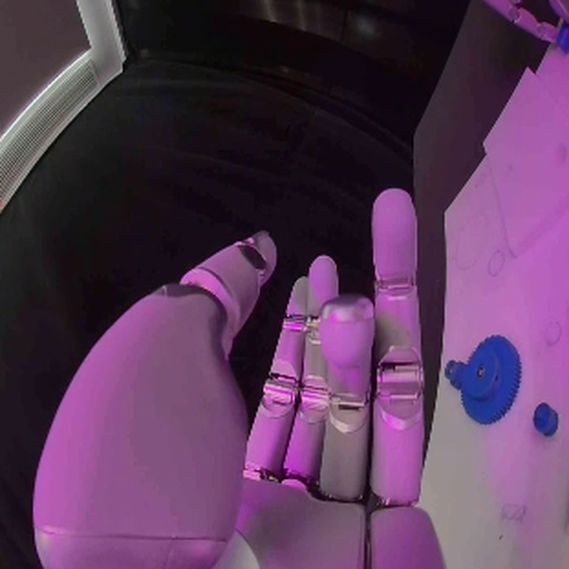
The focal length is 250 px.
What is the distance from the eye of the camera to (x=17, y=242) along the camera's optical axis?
0.618 metres

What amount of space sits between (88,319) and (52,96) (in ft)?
3.651

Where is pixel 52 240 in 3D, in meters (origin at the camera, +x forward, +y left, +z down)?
(0.641, 0.828, -0.169)

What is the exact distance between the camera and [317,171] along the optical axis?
855mm

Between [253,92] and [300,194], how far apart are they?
551 mm

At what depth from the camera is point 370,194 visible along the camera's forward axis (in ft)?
2.775

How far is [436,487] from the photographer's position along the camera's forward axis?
17.8 centimetres

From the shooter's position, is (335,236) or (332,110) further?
(332,110)

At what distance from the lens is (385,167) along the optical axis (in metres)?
0.920

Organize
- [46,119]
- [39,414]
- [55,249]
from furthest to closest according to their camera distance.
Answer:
[46,119], [55,249], [39,414]

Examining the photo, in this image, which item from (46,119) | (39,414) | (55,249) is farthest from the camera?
(46,119)

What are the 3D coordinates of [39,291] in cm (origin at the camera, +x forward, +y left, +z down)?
(56.2, 81.1, -1.6)

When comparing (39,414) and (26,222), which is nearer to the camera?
(39,414)

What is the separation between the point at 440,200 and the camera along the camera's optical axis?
15.67 inches

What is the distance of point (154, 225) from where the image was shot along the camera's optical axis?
0.699 metres

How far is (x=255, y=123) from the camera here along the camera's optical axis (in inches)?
36.60

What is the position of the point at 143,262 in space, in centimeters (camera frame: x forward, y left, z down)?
(64.7, 40.6, -6.3)

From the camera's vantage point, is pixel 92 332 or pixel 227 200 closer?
pixel 92 332

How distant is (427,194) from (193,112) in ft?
3.043

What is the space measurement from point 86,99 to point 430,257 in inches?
65.56

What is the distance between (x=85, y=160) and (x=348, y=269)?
43.38 inches

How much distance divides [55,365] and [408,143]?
4.952 ft

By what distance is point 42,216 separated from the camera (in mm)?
675
